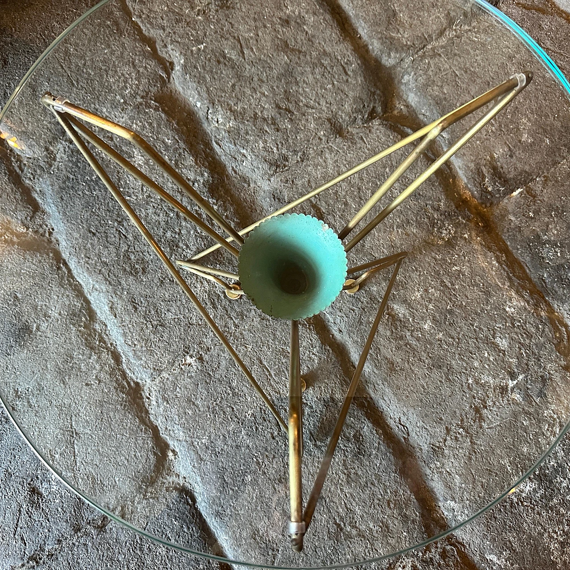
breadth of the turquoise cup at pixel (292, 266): 0.104 m
